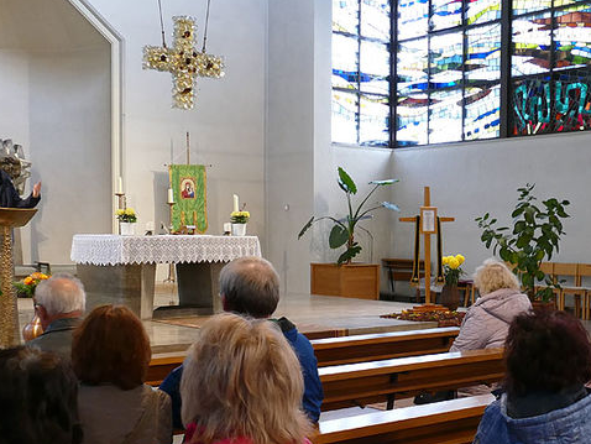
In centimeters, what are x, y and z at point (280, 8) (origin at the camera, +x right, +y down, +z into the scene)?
(-21, -308, 1332)

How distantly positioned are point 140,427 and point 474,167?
35.8 ft

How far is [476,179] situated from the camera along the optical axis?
42.1 ft

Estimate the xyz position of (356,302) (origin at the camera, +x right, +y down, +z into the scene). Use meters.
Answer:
(0.77, 1.00, 11.13)

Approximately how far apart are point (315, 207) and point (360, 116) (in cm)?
179

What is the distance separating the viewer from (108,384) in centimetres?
239

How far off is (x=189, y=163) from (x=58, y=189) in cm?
179

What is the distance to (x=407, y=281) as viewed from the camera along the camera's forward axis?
531 inches

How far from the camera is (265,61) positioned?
13.5 m

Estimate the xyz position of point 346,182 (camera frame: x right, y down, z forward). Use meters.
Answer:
(0.73, -0.55, 12.78)

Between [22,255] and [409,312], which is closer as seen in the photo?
[409,312]

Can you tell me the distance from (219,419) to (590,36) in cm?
1114

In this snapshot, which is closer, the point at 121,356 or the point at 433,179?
the point at 121,356

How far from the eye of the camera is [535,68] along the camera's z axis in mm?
12196

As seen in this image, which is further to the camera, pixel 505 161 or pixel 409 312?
pixel 505 161

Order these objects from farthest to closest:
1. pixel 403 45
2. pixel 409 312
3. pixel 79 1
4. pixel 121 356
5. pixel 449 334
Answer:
pixel 403 45 > pixel 79 1 > pixel 409 312 > pixel 449 334 > pixel 121 356

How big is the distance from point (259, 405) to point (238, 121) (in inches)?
466

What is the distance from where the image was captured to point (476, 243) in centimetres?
1278

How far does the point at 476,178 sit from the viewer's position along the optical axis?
1283cm

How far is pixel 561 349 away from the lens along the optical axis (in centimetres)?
212

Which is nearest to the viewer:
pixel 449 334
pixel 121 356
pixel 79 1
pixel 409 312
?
pixel 121 356

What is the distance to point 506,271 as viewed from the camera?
4.58 m

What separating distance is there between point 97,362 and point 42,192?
1038 cm
